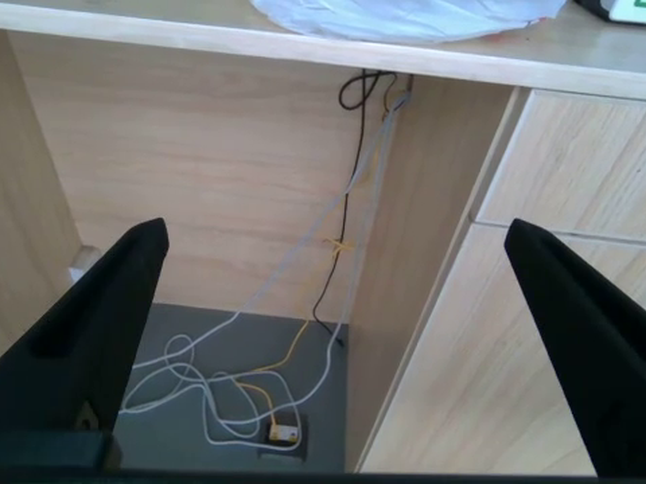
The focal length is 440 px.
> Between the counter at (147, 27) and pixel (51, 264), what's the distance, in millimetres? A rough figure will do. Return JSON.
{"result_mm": 878}
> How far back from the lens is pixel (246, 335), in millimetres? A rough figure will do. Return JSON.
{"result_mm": 1199}
